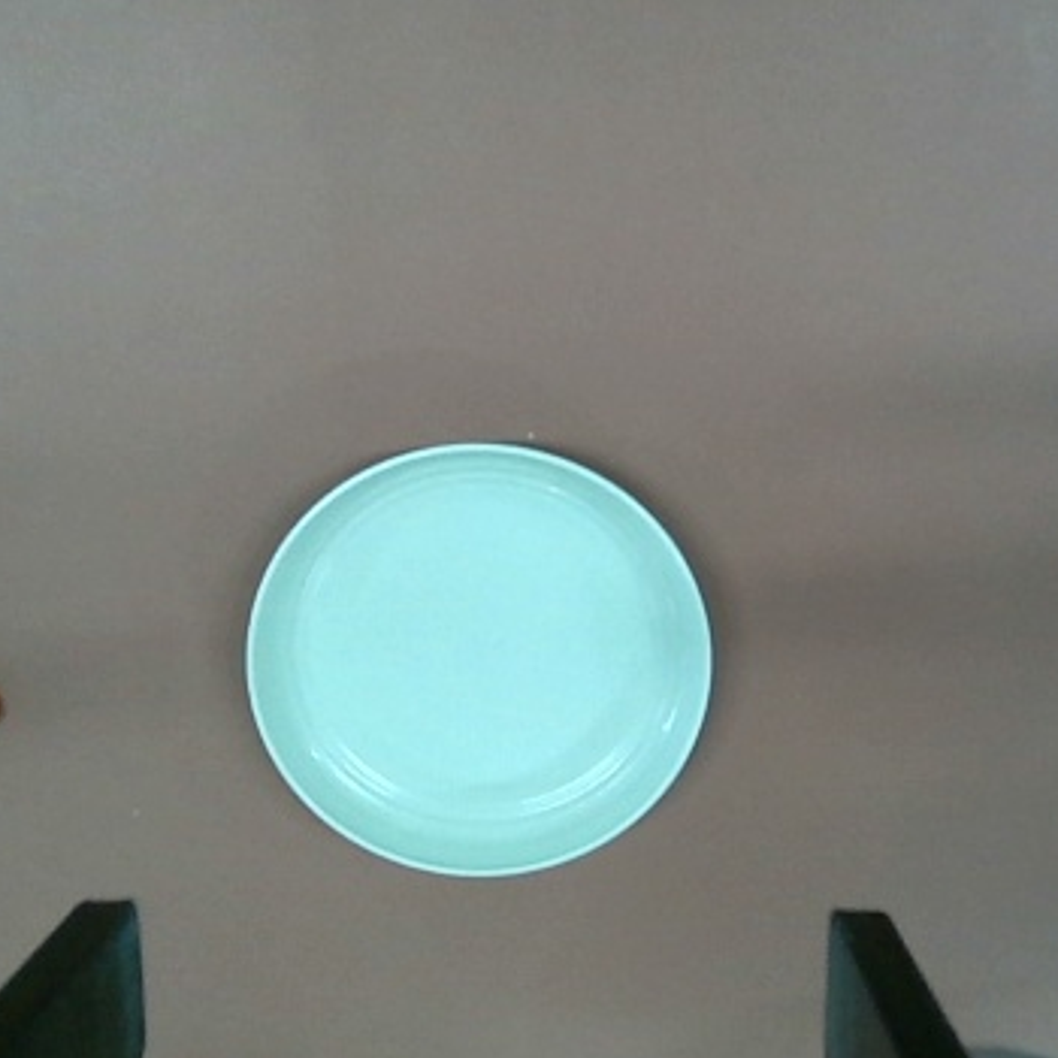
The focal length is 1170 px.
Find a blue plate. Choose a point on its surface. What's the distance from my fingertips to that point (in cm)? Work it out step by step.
Where the fingertips would meet: pixel (495, 935), depth ≈ 16.4 cm
Blue plate: pixel (482, 648), depth ≈ 51.0 cm
Ahead = object depth - fingertip depth = 51.0 - 16.4 = 34.6 cm
Right of the fingertips ≈ -2.9 cm
Down from the fingertips ≈ 0.1 cm
Straight-line distance = √(ahead² + right² + down²) = √(34.6² + (-2.9)² + 0.1²) = 34.7 cm
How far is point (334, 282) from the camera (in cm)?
47.9
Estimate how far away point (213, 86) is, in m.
0.460
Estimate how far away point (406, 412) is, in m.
0.492
